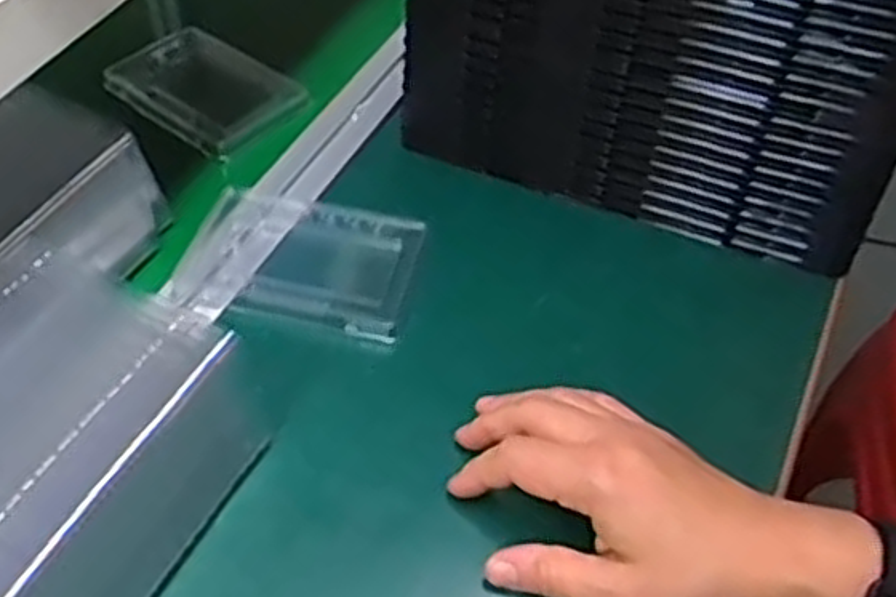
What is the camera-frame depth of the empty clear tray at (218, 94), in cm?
72.0
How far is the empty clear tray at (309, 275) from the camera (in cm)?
59.5
